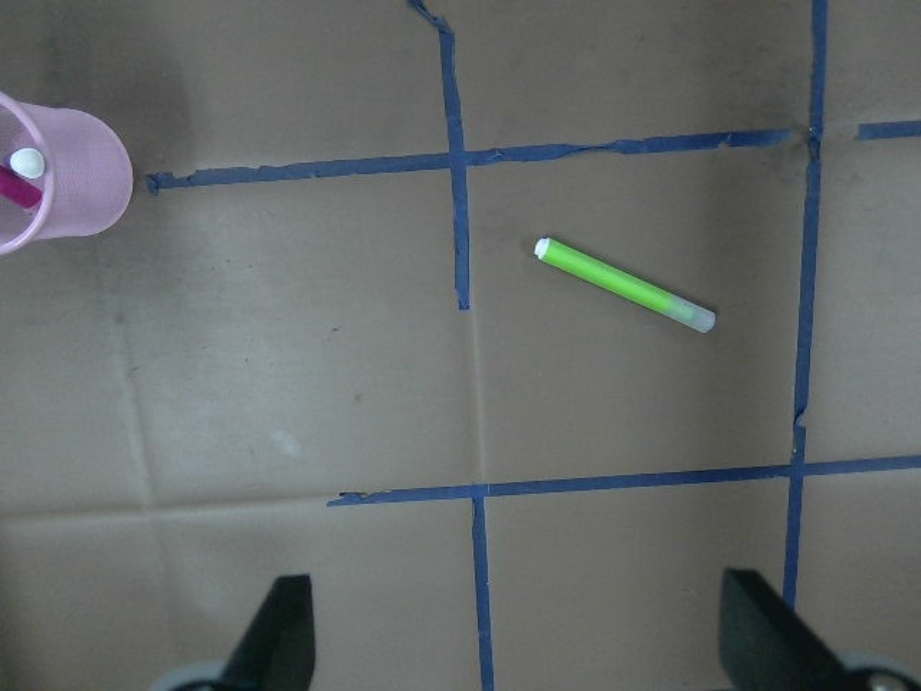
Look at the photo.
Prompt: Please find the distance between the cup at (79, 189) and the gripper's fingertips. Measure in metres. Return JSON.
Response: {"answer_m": 0.352}

